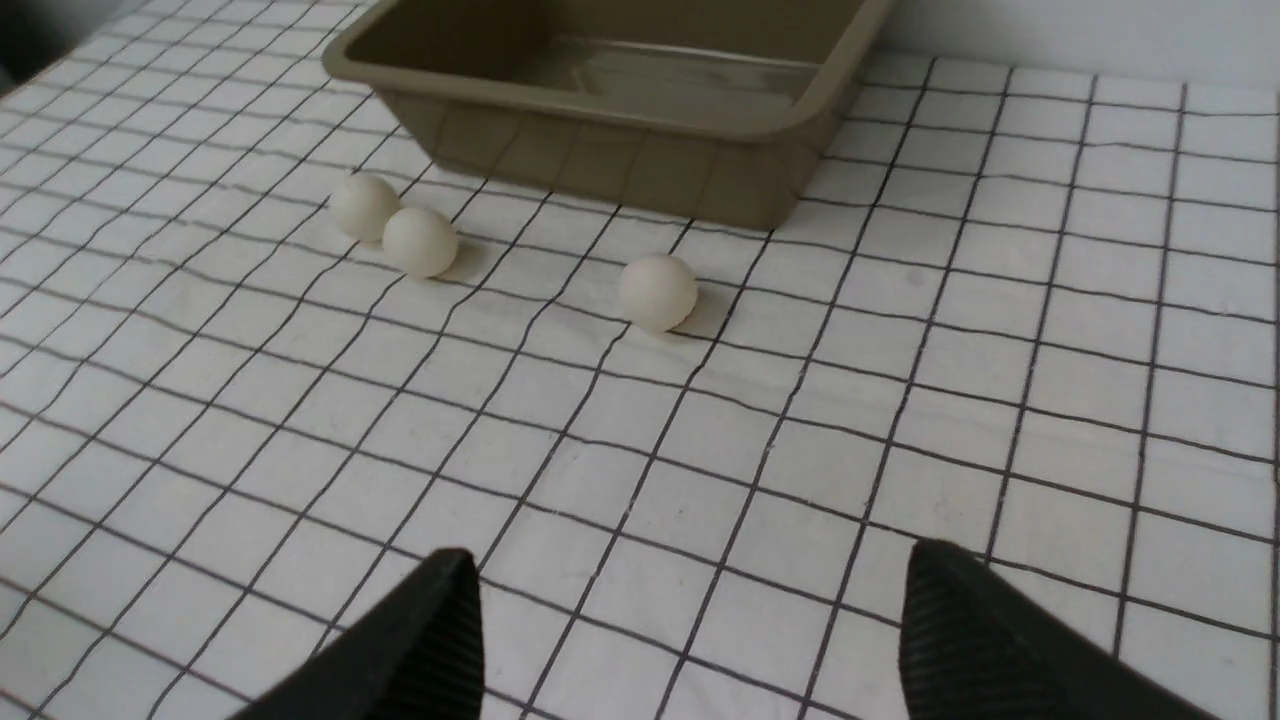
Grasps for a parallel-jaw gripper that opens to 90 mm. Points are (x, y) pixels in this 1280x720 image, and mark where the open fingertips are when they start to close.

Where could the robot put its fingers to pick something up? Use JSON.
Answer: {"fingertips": [[607, 299], [715, 330]]}

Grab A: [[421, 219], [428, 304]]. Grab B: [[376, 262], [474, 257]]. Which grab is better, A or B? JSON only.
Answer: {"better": "B", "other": "blocked"}

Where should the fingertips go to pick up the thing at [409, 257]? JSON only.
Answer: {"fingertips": [[380, 264], [471, 252]]}

